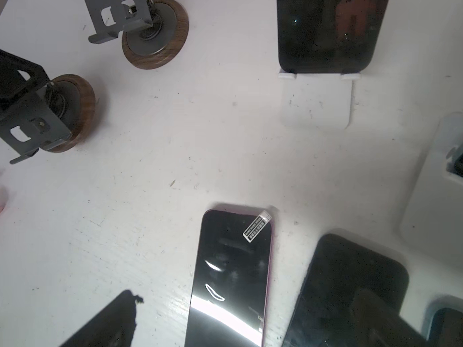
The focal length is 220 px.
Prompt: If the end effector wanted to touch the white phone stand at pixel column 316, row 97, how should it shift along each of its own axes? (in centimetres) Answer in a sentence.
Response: It's 6.7 cm to the right, 5.2 cm up and 16.7 cm forward.

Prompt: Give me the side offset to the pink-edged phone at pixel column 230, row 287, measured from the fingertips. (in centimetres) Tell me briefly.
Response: Probably 1.6 cm to the left.

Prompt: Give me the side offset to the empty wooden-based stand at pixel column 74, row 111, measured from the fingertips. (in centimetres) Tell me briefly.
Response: Probably 20.1 cm to the left.

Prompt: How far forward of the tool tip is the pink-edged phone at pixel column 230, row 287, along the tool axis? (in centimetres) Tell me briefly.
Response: About 7.9 cm along the axis.

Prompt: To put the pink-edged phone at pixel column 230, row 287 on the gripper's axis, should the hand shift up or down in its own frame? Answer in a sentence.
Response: To aim directly at the pink-edged phone at pixel column 230, row 287, the end effector must shift, in its own frame, down.

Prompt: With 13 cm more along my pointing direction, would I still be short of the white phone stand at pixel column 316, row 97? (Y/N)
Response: Y.

